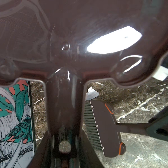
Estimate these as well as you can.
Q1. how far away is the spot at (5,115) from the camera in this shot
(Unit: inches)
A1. 14.4 inches.

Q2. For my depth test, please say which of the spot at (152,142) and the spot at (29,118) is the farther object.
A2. The spot at (29,118).

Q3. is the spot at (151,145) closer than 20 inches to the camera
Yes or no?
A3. Yes.

